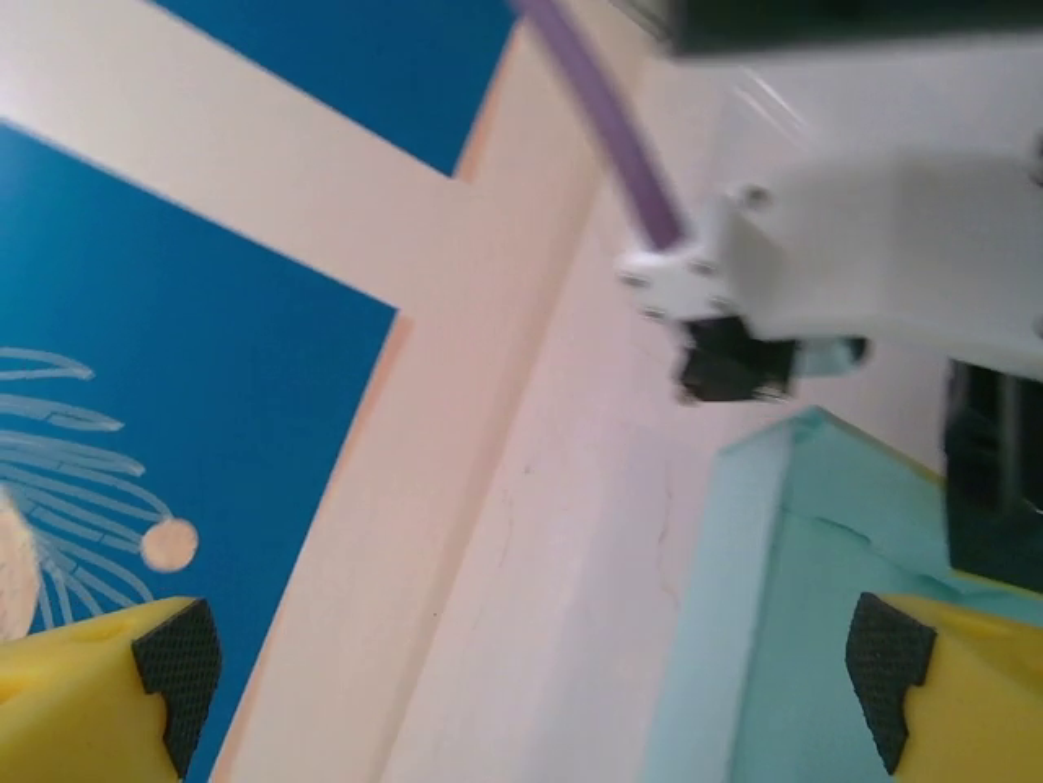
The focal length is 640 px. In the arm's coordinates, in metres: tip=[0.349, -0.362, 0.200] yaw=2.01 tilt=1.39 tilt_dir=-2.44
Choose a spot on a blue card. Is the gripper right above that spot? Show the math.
Blue card: pixel (186, 371)
Spot straight below the gripper: right of the picture
Offset right in the picture ≈ -0.322 m
Offset up in the picture ≈ 0.303 m
Picture right, in the arm's axes = (cos(yaw), sin(yaw)) = (cos(2.01), sin(2.01)) = (-0.425, 0.905)
Picture up, in the arm's axes = (-sin(yaw), cos(yaw)) = (-0.905, -0.425)
Move = offset right × picture right + offset up × picture up = -0.322 × (-0.425, 0.905) + 0.303 × (-0.905, -0.425) = (-0.137, -0.420) m
Target = tip + move = (0.349, -0.362) + (-0.137, -0.420) = (0.212, -0.782) m
Distance to move = √((-0.137)² + (-0.420)²) = 0.442 m
Lined up (within 0.02 m)? 0.442 ≥ 0.02, so no
